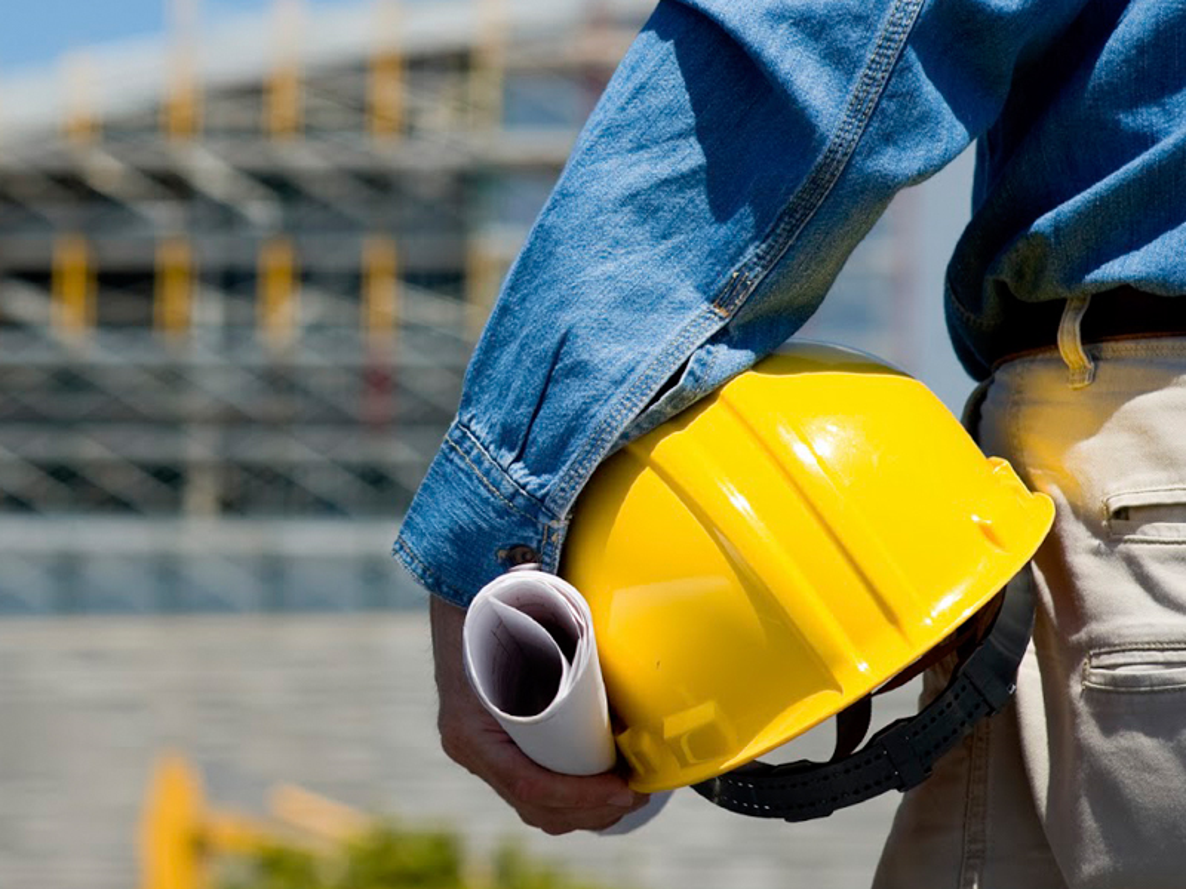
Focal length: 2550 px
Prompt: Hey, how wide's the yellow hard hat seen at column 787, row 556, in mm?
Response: 205mm

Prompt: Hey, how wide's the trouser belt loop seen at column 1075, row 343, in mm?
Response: 12mm

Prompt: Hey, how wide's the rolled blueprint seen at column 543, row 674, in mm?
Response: 60mm

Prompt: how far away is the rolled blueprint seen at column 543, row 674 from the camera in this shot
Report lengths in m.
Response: 1.257m

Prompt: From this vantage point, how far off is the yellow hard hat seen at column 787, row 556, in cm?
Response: 118.8cm

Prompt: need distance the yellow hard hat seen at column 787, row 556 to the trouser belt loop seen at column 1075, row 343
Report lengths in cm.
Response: 18.3cm

